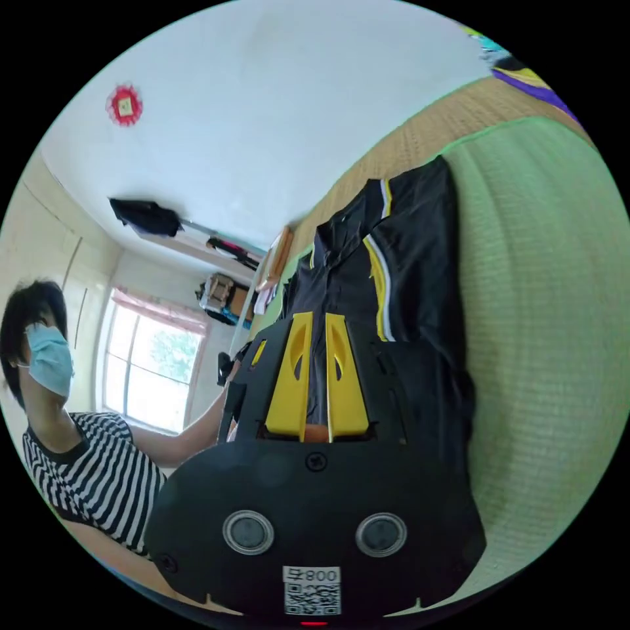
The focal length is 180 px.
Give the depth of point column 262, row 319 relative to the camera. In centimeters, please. 111.7 cm
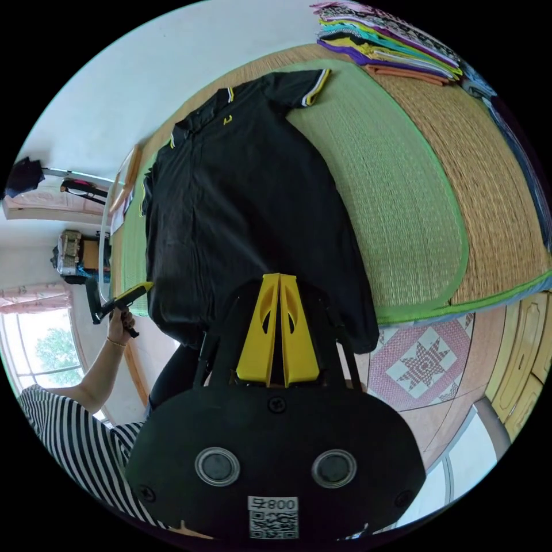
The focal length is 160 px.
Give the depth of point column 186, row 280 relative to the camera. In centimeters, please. 37.8 cm
